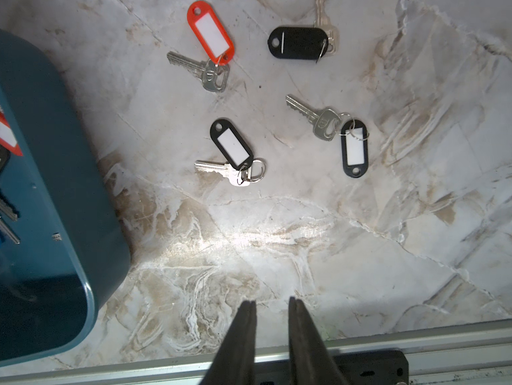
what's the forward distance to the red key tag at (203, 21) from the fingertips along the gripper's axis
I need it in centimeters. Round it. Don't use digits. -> fifteen centimetres
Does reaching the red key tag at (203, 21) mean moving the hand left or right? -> left
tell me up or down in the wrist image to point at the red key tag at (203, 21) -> up
